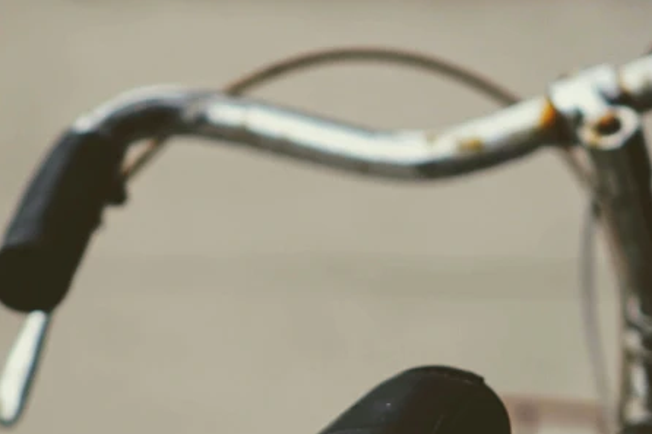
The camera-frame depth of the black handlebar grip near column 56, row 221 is 0.79m.
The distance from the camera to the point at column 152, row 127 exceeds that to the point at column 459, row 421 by 0.19m.
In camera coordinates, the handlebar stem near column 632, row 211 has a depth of 0.80m.
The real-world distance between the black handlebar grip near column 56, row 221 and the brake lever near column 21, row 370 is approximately 0.11m.
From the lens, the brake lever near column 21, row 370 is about 0.86m away.
